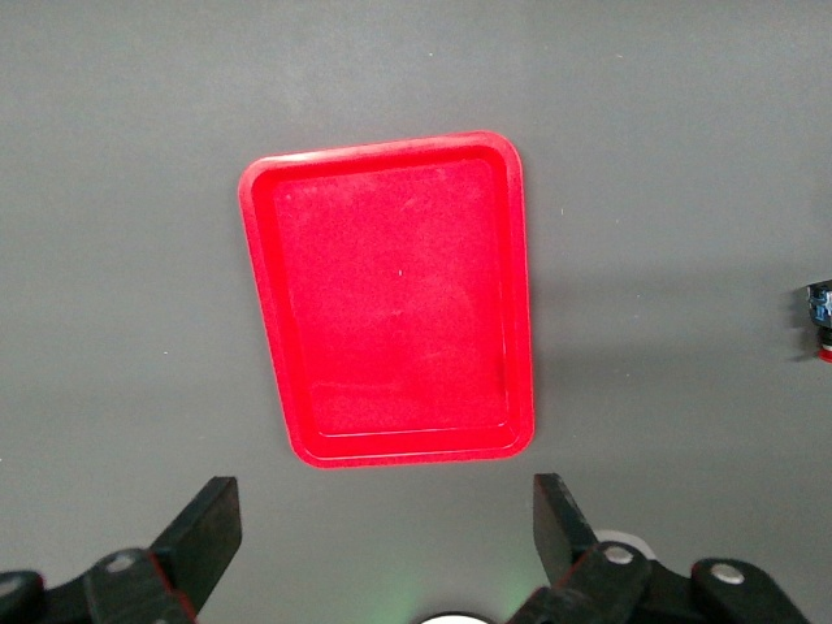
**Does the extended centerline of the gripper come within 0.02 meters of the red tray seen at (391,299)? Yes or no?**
No.

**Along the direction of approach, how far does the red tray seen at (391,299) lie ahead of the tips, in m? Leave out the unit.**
0.360

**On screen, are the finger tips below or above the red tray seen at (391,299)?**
Below.

